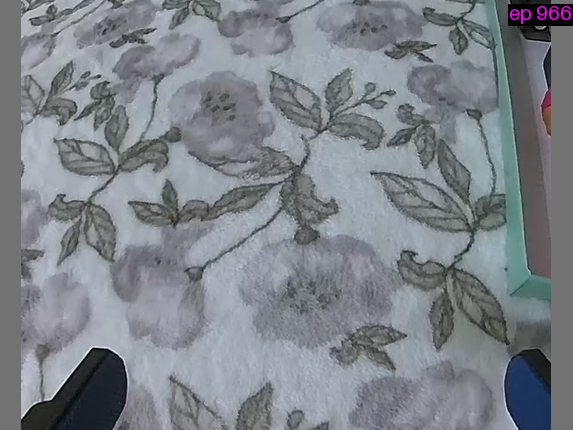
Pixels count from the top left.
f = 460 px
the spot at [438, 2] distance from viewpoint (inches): 12
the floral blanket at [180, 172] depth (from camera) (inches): 11
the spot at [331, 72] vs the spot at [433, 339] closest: spot at [433, 339]
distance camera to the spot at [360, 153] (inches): 10
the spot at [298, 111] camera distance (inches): 11
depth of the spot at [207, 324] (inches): 9
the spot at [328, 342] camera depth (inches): 8
